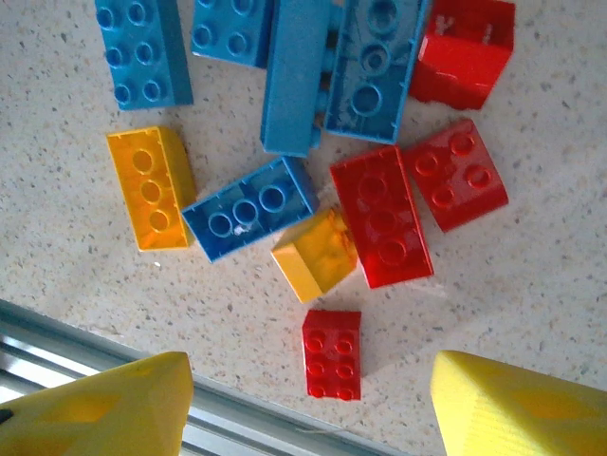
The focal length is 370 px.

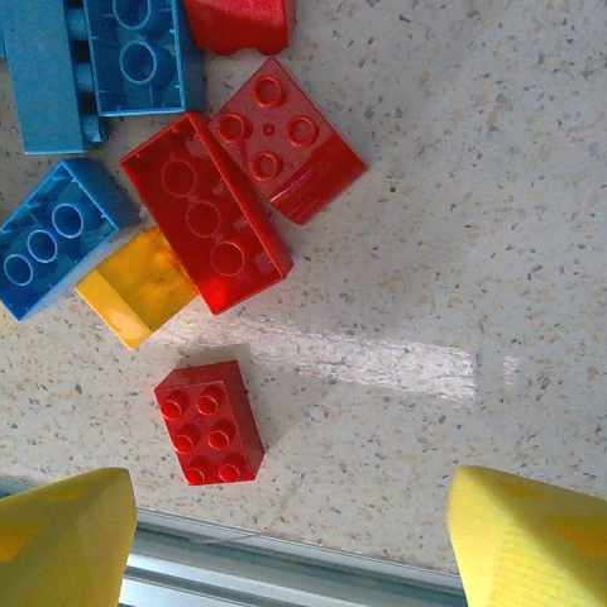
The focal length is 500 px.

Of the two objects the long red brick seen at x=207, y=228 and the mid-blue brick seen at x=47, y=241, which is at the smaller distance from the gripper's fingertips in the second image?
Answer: The long red brick
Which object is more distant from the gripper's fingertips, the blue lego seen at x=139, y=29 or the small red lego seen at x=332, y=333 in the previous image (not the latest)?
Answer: The blue lego
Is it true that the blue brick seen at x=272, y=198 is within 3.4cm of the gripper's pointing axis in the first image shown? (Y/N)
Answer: Y
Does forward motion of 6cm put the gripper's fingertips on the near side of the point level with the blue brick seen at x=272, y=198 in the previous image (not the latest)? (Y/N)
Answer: Y
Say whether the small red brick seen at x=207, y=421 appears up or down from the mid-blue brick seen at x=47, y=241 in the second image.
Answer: Down
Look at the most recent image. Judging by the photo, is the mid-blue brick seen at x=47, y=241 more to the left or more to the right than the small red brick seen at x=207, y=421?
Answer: Left
